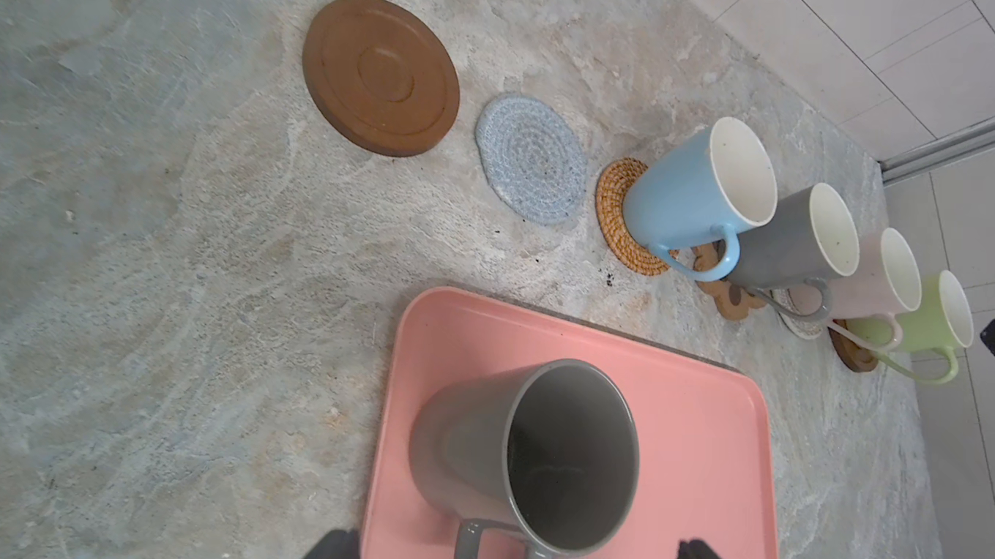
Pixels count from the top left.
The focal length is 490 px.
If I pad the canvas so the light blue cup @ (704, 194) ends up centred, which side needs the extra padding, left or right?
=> right
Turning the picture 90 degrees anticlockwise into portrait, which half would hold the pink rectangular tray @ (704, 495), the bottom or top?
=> top
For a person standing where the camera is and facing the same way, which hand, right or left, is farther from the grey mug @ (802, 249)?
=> left
